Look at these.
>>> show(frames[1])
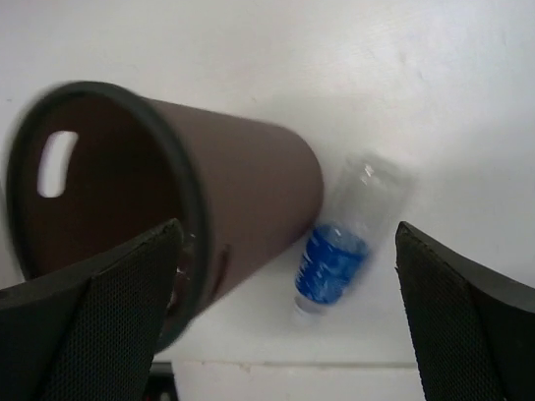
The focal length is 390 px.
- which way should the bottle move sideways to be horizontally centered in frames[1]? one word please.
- Left.
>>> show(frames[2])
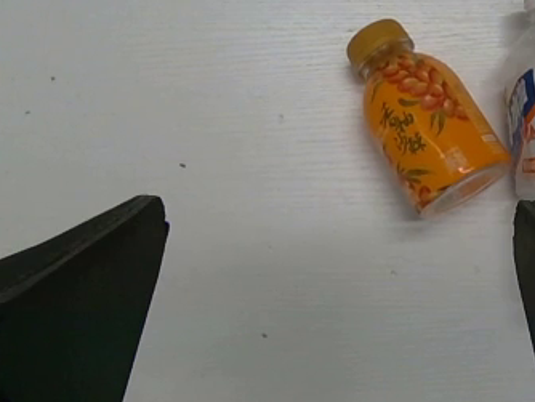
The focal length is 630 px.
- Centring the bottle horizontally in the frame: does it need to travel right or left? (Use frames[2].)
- Left.
